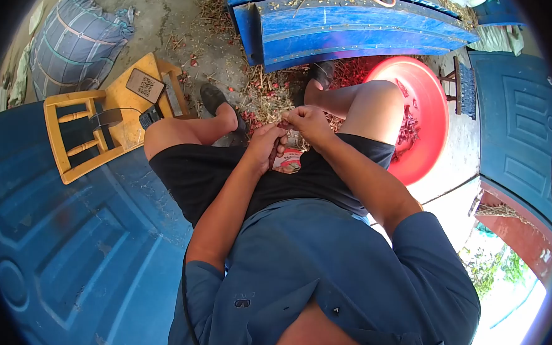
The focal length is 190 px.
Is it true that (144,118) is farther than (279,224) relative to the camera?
Yes

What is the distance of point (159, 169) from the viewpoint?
0.375m

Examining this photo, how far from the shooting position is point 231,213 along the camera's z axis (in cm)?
37.4

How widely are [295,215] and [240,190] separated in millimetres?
123

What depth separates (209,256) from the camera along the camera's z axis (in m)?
0.332

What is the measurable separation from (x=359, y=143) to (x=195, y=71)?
2.513 feet

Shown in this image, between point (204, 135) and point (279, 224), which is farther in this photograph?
point (204, 135)

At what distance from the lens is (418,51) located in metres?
0.508

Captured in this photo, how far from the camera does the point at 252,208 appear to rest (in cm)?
41.8

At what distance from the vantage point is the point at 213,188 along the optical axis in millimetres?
436

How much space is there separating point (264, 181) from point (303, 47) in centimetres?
35.5

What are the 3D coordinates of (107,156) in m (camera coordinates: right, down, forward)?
(-0.565, -0.059, 0.460)

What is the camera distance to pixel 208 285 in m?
0.261

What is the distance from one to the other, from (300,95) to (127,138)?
29.09 inches

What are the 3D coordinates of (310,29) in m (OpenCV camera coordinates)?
(0.076, -0.316, 0.335)

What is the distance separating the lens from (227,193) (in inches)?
15.06

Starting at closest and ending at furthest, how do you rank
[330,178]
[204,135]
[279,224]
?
[279,224], [330,178], [204,135]

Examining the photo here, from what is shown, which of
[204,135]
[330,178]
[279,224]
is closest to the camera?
[279,224]

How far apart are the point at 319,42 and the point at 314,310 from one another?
547 millimetres

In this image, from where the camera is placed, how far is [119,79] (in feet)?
1.491

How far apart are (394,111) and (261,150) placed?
1.055ft

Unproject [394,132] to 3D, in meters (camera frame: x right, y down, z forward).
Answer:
(0.280, -0.095, 0.385)
